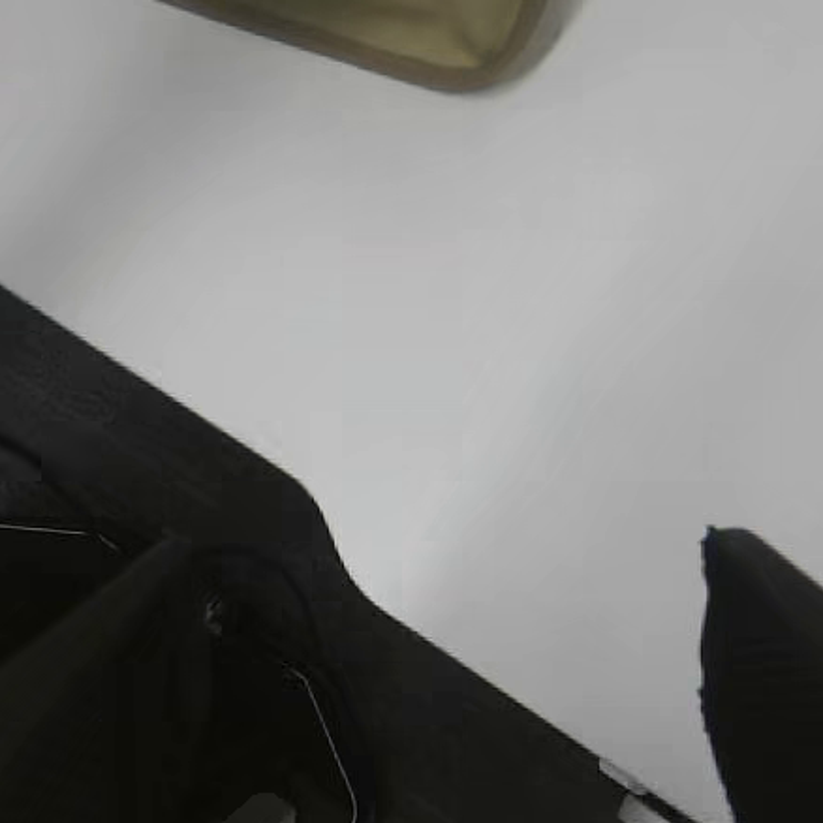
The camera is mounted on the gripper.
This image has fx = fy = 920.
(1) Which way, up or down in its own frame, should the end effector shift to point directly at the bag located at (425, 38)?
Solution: up
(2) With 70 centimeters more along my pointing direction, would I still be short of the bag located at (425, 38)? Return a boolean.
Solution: false
